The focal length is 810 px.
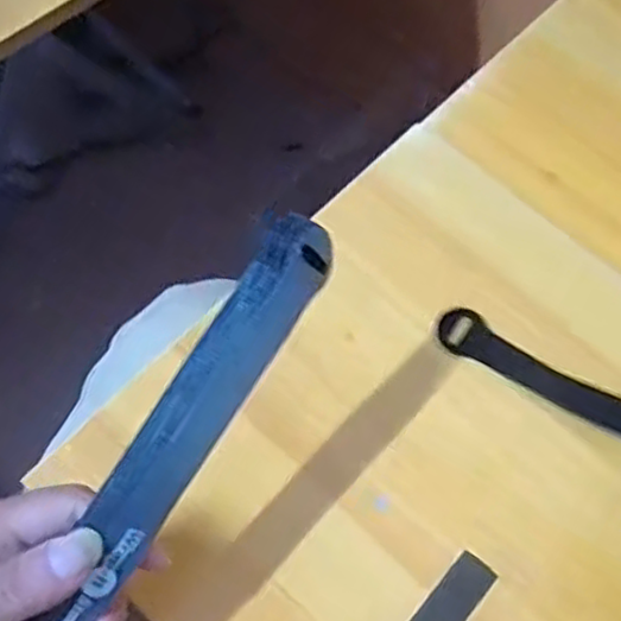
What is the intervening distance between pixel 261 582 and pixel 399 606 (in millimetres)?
66

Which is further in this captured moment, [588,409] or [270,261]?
[588,409]

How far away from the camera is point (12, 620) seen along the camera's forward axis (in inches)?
11.25

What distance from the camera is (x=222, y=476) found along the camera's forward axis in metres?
0.389

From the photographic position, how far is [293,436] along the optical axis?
402 mm

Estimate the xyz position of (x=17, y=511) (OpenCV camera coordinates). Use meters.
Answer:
(-0.113, 0.077, 0.311)

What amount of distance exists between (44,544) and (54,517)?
0.014m

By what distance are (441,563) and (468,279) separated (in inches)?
5.95

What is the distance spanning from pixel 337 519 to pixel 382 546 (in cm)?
2.5

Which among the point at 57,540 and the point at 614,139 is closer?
the point at 57,540

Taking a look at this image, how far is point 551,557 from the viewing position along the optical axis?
385mm

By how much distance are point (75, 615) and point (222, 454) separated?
107mm

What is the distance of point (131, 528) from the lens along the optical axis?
12.01 inches

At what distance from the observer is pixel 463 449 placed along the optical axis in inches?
16.02

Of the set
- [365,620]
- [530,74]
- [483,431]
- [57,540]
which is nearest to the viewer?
[57,540]

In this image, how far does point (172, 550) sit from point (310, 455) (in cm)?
8.0

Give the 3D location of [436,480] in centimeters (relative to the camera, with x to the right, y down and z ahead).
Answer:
(6.3, 8.4, 40.0)

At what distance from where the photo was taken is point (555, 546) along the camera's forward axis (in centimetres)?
38.7

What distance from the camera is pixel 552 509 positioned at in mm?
395

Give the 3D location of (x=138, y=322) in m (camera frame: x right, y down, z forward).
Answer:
(-0.105, 0.007, 0.495)

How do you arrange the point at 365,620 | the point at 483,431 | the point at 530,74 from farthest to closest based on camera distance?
the point at 530,74 → the point at 483,431 → the point at 365,620

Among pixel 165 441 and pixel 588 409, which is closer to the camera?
pixel 165 441

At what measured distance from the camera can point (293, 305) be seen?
0.316 metres
